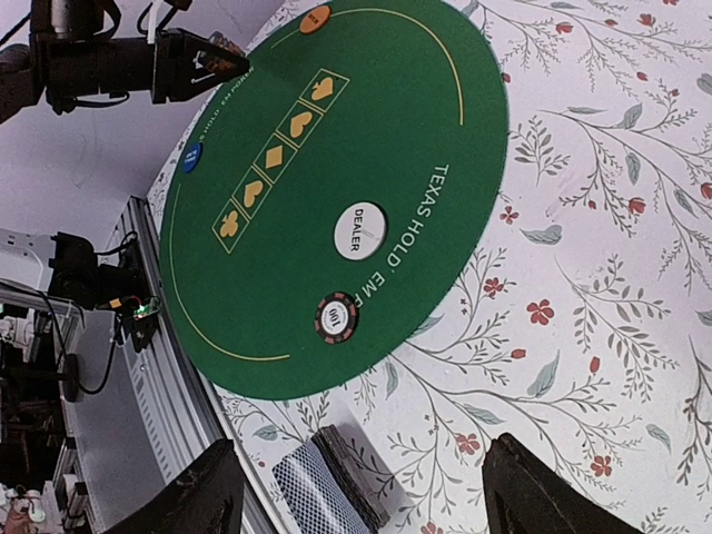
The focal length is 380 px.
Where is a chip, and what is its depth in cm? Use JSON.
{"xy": [337, 312], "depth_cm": 29.6}
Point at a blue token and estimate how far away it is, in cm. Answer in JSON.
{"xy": [191, 160], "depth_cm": 49.6}
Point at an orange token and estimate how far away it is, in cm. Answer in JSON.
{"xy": [315, 19], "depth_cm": 41.8}
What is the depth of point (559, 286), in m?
0.212
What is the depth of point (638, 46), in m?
0.201
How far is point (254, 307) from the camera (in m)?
0.353
